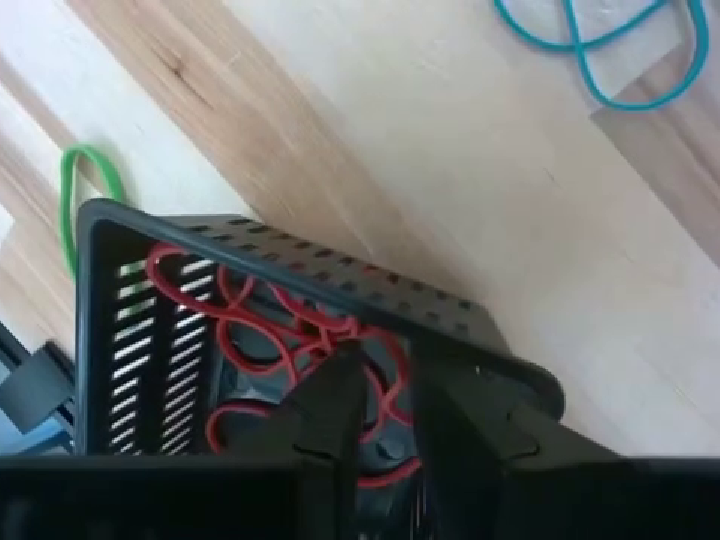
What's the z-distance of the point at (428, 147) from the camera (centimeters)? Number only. 13.8
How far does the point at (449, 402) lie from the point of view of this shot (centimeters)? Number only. 7.8
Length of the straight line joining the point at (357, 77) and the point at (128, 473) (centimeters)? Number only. 12.4
